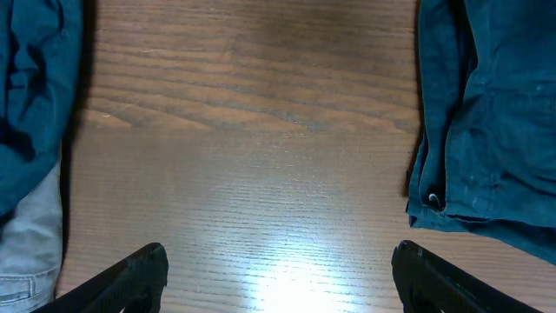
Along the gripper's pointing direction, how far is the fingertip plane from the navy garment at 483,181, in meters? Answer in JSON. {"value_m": 0.14}
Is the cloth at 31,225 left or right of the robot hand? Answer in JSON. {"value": "left"}
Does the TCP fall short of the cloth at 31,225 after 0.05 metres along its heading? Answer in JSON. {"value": true}
